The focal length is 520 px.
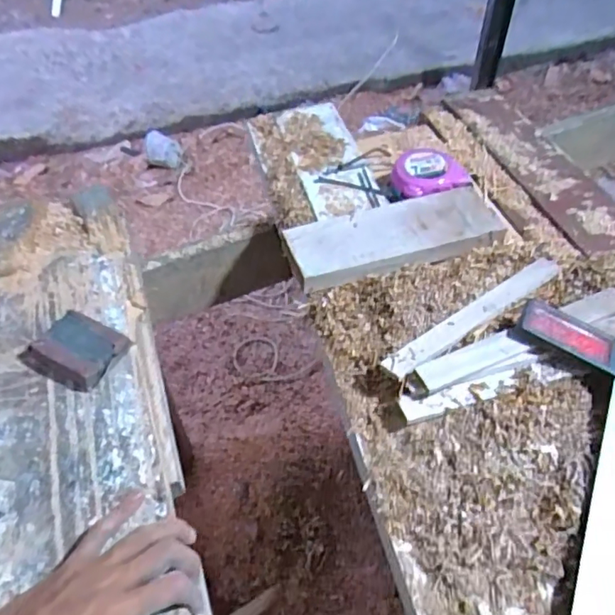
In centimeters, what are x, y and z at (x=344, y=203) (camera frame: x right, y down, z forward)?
(4.4, -12.4, 62.1)

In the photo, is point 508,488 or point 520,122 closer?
point 508,488

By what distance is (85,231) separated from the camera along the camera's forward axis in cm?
58.1

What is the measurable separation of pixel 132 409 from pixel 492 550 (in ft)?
0.984

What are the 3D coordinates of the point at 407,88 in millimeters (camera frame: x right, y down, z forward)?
(376, -825, 1961)

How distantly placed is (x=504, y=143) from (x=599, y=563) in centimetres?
51.5

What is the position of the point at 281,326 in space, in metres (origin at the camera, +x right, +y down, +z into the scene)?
(-0.062, 0.045, 1.242)

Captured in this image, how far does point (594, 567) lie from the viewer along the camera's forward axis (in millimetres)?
341

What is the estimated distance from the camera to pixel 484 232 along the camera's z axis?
540 millimetres

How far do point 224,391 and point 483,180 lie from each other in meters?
0.686

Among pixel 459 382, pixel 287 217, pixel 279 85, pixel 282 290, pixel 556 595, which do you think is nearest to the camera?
pixel 556 595

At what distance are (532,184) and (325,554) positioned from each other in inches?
22.95

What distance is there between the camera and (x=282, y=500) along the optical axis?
808 mm

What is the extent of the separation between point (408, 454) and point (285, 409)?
0.614 m

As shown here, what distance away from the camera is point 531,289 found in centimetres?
50.5

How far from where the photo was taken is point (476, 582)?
1.153 ft

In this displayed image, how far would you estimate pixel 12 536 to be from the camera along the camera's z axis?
0.376 m

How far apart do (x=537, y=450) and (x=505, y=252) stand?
8.69 inches

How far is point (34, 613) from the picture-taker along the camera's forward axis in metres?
0.310

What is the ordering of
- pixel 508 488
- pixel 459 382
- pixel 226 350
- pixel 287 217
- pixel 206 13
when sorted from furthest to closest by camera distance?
1. pixel 206 13
2. pixel 226 350
3. pixel 287 217
4. pixel 459 382
5. pixel 508 488

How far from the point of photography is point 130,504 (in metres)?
0.381

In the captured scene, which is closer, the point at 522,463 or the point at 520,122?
the point at 522,463

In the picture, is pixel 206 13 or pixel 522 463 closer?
pixel 522 463
